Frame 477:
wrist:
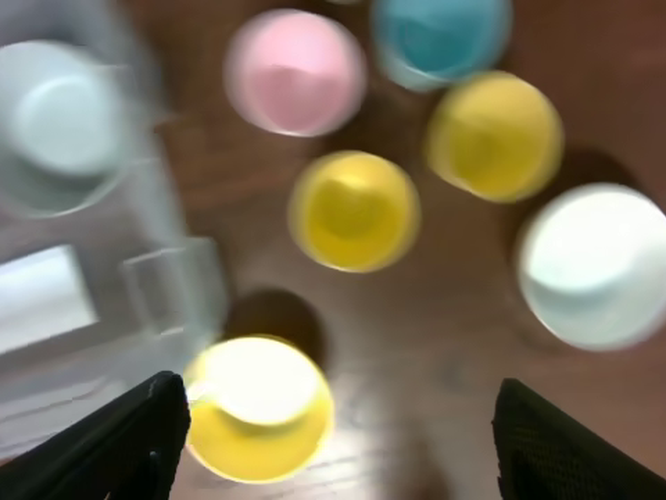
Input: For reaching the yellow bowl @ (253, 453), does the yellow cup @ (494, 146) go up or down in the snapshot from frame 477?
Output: down
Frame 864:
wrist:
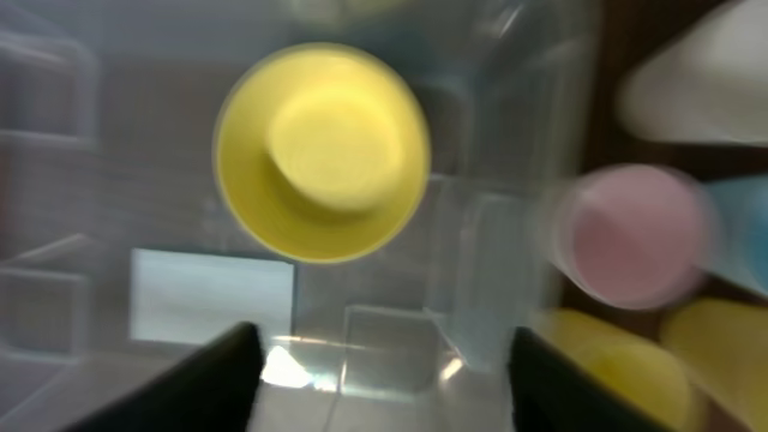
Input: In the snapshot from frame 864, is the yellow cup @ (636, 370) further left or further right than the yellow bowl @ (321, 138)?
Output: right
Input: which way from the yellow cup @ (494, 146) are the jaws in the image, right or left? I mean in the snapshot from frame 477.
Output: left
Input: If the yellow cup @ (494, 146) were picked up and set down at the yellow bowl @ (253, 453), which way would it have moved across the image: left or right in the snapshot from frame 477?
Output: left
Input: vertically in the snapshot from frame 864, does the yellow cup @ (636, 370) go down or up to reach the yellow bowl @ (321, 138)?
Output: up
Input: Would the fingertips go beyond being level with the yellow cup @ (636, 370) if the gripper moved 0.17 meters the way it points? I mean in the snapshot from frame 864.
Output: yep
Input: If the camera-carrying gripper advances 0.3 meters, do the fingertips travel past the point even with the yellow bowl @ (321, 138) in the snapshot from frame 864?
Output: yep
